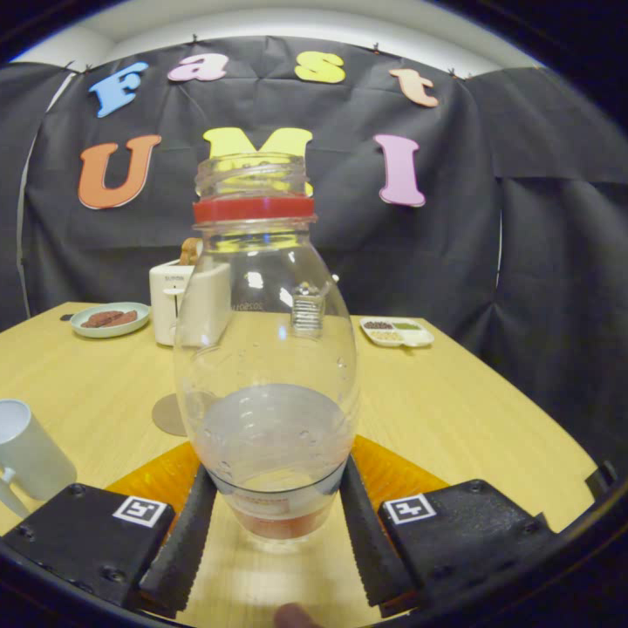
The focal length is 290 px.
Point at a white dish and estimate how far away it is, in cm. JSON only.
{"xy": [94, 332], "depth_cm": 53.0}
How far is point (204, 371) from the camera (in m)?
0.081
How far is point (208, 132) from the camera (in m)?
0.699
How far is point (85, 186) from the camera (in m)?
0.754
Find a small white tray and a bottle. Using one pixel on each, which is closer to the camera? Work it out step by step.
Small white tray: at (400, 337), depth: about 55.4 cm
Bottle: at (264, 341), depth: about 7.6 cm
Comparison: 7.6 < 55.4
Closer: bottle
